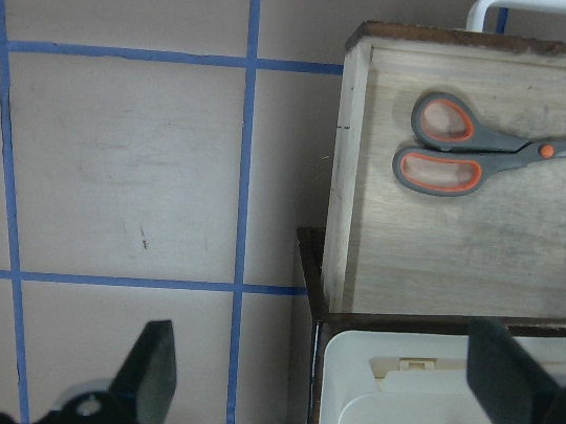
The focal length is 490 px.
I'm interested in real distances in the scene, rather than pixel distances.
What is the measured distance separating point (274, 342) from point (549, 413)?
1.565 ft

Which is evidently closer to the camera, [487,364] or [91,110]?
[487,364]

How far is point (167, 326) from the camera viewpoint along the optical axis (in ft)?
0.46

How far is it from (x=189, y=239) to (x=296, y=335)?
15.2cm

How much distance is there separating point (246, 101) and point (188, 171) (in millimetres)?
94

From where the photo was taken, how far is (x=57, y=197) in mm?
510

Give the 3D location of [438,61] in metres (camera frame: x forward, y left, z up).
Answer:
(0.333, -0.106, 0.103)

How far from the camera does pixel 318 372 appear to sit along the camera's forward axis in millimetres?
322

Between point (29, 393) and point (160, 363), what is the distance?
53.7 centimetres

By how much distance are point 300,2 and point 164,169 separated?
0.21 metres

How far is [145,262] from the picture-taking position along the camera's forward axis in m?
0.53

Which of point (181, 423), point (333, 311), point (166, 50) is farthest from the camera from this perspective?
point (181, 423)

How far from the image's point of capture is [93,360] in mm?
559

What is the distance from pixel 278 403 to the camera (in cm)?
57.6

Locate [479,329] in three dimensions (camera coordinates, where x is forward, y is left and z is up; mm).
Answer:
(135, -54, -32)

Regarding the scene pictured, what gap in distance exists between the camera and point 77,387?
1.851ft

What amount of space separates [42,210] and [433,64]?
16.12 inches

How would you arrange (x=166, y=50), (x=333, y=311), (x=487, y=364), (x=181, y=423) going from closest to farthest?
1. (x=487, y=364)
2. (x=333, y=311)
3. (x=166, y=50)
4. (x=181, y=423)

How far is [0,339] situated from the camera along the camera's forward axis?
1.808 feet

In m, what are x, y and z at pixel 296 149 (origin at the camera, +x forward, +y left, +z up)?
(0.500, -0.013, 0.064)

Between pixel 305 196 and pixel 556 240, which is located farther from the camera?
pixel 305 196

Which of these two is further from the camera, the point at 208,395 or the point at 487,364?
the point at 208,395

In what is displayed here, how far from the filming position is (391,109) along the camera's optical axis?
0.37m
